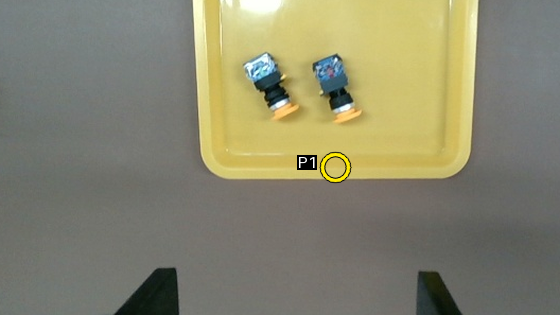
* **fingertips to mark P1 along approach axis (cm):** 35
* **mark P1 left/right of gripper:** right
